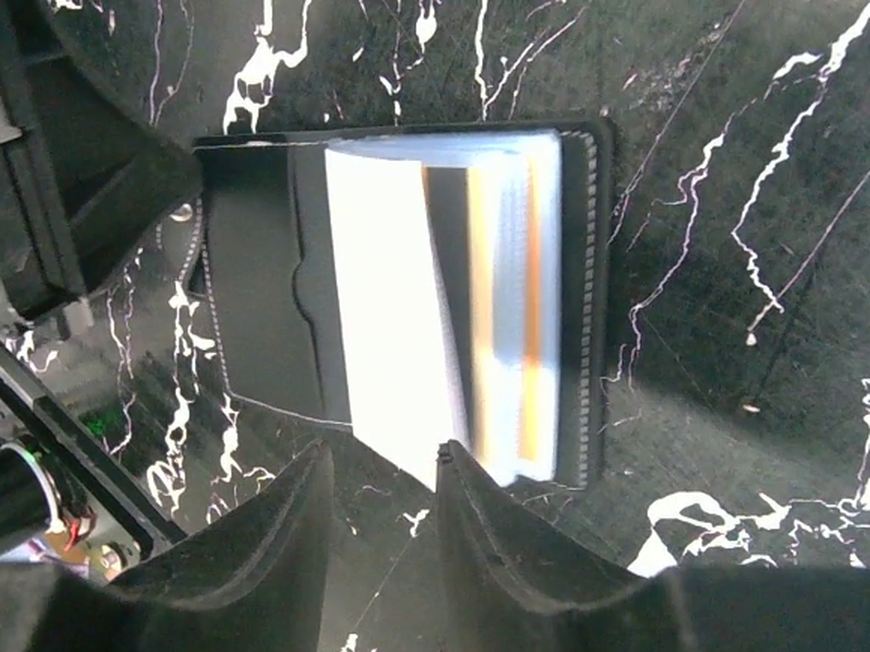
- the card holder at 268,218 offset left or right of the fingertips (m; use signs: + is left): +0.04
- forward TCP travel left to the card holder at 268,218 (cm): 11
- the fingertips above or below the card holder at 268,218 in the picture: below
